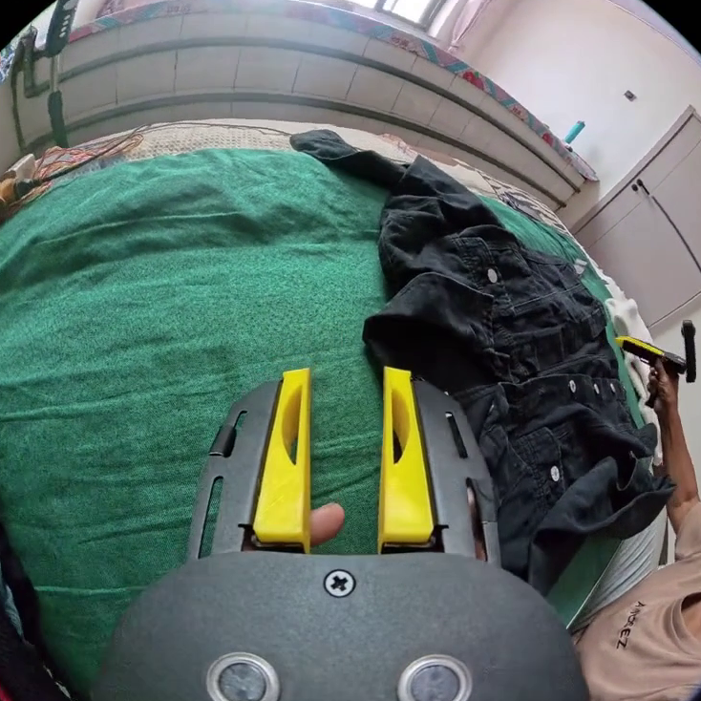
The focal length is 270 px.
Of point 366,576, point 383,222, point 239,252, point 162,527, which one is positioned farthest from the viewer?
point 383,222

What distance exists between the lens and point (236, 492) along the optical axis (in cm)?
6.5

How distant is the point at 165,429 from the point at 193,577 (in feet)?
0.423

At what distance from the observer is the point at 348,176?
307 millimetres

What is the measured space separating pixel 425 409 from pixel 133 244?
27.4cm

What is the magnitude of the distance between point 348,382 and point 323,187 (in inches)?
9.32

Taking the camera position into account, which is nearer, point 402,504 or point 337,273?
point 402,504

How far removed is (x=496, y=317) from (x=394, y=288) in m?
0.127

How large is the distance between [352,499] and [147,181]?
35.9cm

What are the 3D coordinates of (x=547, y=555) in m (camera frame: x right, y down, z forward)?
(0.171, 0.168, 0.147)

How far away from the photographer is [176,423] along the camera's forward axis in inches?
5.62

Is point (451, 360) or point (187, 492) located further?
point (451, 360)

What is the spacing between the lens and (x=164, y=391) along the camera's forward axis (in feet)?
0.489

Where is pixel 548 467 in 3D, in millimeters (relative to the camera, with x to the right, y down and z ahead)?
(211, 118, 220)

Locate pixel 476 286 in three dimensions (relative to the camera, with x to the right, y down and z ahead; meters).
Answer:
(0.140, -0.073, 0.280)

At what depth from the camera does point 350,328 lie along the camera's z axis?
0.213m

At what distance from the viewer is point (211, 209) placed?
8.87 inches

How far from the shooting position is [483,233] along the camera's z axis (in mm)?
316

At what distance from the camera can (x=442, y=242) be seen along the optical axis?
28.7 cm

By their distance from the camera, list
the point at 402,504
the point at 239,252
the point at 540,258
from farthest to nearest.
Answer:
1. the point at 540,258
2. the point at 239,252
3. the point at 402,504

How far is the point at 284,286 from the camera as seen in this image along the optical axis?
0.216m

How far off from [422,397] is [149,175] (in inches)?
13.82
